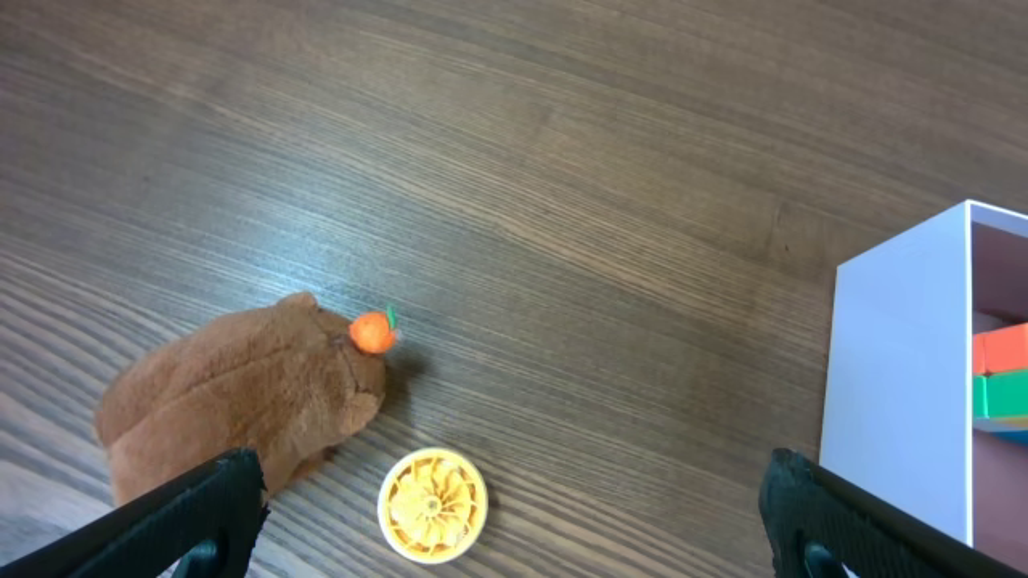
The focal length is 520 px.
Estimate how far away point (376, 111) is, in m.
0.336
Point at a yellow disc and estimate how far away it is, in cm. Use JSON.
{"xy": [434, 500], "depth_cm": 24.3}
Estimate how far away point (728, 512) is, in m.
0.276
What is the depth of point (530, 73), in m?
0.356
